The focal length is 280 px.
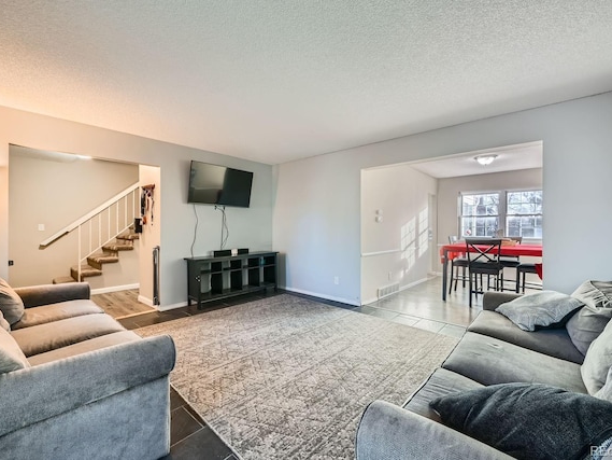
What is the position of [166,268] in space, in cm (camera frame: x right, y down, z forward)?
(-204, 57, 424)

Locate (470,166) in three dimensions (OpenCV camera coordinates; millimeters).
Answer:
(3471, -1333, 5870)

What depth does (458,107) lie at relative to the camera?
2.85 m

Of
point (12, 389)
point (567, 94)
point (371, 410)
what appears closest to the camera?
point (371, 410)

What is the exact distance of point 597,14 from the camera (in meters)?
1.57

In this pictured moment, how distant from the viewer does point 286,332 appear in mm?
3271

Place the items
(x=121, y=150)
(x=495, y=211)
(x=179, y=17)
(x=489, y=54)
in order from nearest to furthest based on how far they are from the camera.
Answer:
(x=179, y=17), (x=489, y=54), (x=121, y=150), (x=495, y=211)

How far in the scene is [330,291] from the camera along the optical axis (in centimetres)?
479

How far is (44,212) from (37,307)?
3673 millimetres

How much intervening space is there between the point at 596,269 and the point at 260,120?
3.68 metres

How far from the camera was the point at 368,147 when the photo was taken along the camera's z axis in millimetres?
4225

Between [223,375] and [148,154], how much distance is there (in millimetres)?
3175

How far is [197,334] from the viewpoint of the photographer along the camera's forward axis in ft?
10.6

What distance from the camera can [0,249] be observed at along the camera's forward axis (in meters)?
3.04

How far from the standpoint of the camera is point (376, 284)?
15.7 ft

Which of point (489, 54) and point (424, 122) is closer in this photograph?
point (489, 54)

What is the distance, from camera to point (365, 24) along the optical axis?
1701 millimetres

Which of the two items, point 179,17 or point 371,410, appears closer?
point 371,410

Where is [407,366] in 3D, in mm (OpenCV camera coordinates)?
(882, 1187, 2442)

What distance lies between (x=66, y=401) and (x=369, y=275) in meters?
3.95

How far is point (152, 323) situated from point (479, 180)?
7193mm

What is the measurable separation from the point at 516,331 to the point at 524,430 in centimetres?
145

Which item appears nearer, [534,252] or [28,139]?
[28,139]
